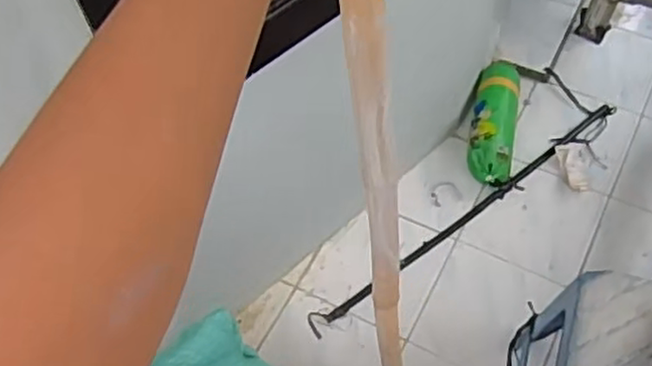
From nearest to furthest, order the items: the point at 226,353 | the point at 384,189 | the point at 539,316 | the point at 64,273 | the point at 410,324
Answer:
the point at 64,273 < the point at 384,189 < the point at 226,353 < the point at 539,316 < the point at 410,324

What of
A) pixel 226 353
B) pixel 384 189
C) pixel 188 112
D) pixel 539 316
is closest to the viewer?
pixel 188 112

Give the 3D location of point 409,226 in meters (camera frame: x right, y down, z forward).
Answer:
(0.215, 0.111, 1.784)

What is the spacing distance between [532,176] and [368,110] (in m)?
1.48

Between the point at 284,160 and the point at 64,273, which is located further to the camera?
the point at 284,160

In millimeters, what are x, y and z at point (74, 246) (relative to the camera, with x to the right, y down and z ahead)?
(-73, 18, 203)

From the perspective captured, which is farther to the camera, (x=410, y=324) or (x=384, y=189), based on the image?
(x=410, y=324)

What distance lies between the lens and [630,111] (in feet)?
6.40

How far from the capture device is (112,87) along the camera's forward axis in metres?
0.22

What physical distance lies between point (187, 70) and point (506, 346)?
59.37 inches

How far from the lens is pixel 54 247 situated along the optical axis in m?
0.20

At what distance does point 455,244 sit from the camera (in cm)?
173.7

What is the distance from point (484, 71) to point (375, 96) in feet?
5.14

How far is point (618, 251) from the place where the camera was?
1.74 metres

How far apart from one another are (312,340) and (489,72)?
2.905ft

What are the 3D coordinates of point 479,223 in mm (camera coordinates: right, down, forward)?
(389, 103, 1771)

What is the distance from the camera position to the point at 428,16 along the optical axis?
5.654 ft

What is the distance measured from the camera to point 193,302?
1.68m

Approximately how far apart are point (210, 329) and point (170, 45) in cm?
99.8

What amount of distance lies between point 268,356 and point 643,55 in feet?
4.55

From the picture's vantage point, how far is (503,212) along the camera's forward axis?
1.79 metres

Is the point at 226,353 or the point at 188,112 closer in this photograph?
the point at 188,112

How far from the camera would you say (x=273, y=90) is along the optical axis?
168.9 cm
